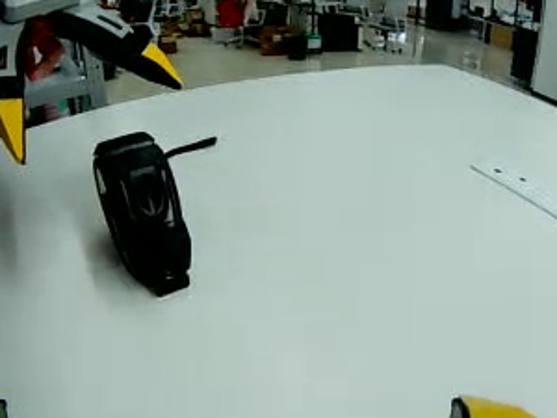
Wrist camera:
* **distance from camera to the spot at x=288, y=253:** 28 centimetres
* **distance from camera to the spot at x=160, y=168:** 23 centimetres
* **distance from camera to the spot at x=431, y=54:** 472 centimetres
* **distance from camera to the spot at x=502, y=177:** 41 centimetres
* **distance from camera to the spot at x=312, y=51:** 442 centimetres
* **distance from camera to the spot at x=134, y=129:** 49 centimetres
